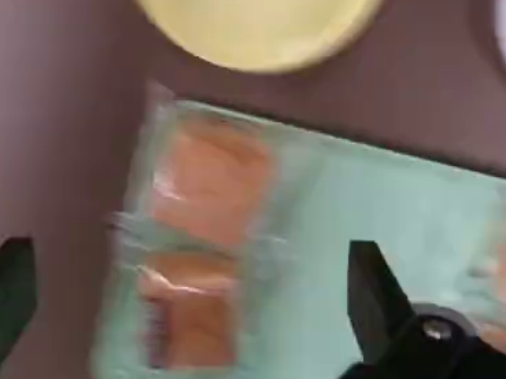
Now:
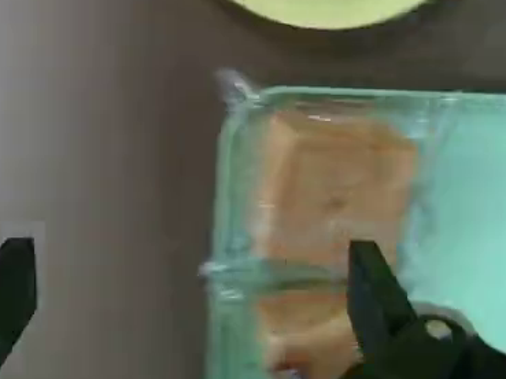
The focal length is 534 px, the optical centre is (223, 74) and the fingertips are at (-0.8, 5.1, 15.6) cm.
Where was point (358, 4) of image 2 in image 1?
[258, 55]
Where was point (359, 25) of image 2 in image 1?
[253, 70]
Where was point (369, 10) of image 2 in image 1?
[264, 61]
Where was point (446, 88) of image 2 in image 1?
[317, 129]
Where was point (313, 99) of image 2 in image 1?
[210, 115]
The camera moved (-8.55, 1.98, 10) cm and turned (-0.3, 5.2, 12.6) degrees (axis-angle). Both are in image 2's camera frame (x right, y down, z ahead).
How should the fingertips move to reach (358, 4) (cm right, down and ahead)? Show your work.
Match in image 1: (258, 55)
Lens distortion: small
Corrected for the turn = (258, 55) rotated by (0.3, -5.2, -12.6) degrees = (205, 50)
Disparity in x = 205 - 358 = -153 px
Pixels from centre = 205 - 223 = -18 px
Depth = (focal length * move right - pixels from centre * move ahead) / disparity = (534 * (-8.55) - (-18) * 10) / (-153) = (-4565.7 - (-180)) / (-153) = -4385.7 / (-153) = 28.7 cm
Right of the camera = (x - centre x) * depth / focal length = (358 - 223) * 28.7 / 534 = 7.3 cm
Down from the camera = (y - centre y) * depth / focal length = (4 - 74) * 28.7 / 534 = -3.8 cm
From the fingertips = (right, down, depth) - fingertips = (7.3, -3.8, 28.7) - (-0.8, 5.1, 15.6) = (8.1, -8.9, 13.1) cm
Would closing now pinch that exact spot? no
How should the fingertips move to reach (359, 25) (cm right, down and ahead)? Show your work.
Match in image 1: (253, 70)
Lens distortion: small
Corrected for the turn = (253, 70) rotated by (0.3, -5.2, -12.6) degrees = (203, 66)
Disparity in x = 203 - 359 = -156 px
Pixels from centre = 203 - 223 = -20 px
Depth = (focal length * move right - pixels from centre * move ahead) / disparity = (534 * (-8.55) - (-20) * 10) / (-156) = (-4565.7 - (-200)) / (-156) = -4365.7 / (-156) = 28.0 cm
Right of the camera = (x - centre x) * depth / focal length = (359 - 223) * 28.0 / 534 = 7.1 cm
Down from the camera = (y - centre y) * depth / focal length = (25 - 74) * 28.0 / 534 = -2.6 cm
From the fingertips = (right, down, depth) - fingertips = (7.1, -2.6, 28.0) - (-0.8, 5.1, 15.6) = (7.9, -7.7, 12.4) cm
Would closing now pinch that exact spot? no
